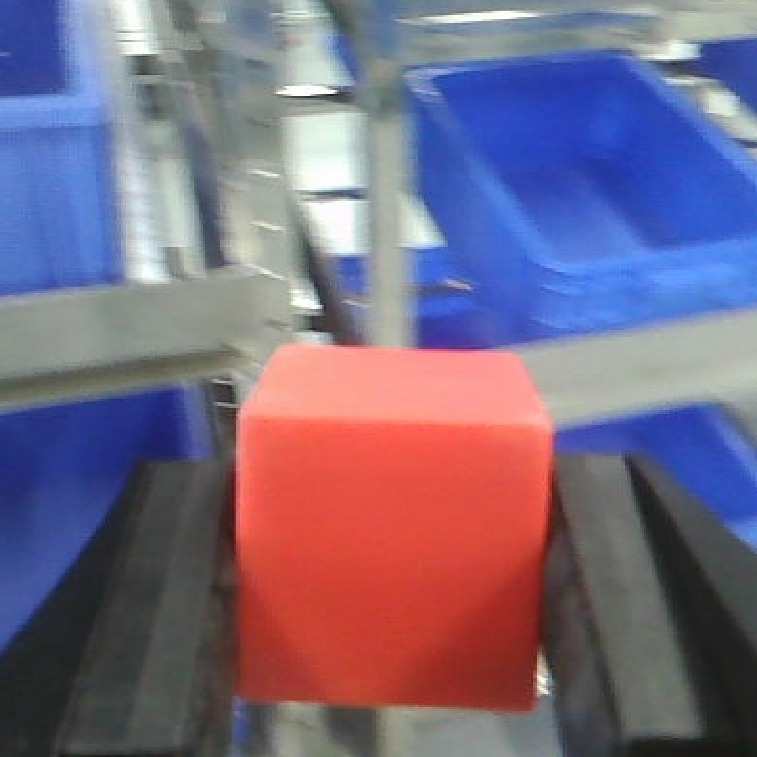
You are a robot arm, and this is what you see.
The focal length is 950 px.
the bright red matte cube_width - 3.3 cm.
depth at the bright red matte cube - 9.9 cm.
